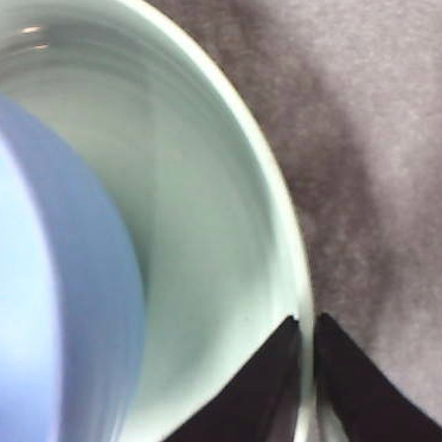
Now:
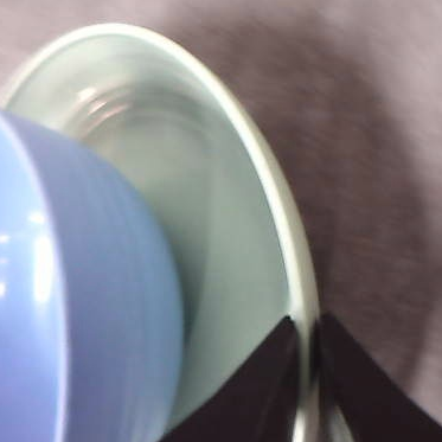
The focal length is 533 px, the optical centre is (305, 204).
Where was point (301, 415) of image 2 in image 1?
moved
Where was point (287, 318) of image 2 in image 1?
on the gripper
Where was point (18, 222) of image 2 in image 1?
out of view
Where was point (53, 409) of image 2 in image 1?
out of view
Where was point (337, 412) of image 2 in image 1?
on the gripper
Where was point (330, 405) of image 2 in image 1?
on the gripper
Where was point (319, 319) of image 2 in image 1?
on the gripper
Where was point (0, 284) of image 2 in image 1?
out of view
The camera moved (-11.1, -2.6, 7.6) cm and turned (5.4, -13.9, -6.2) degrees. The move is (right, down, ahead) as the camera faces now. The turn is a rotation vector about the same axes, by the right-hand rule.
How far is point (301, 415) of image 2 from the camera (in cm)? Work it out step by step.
Same point in image 1: it moved, so can't triangulate
Estimated depth ~ 11.5 cm
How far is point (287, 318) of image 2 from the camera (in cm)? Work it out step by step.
Same point in image 1: it moves with the camera, so can't triangulate
Estimated depth ~ 11.8 cm
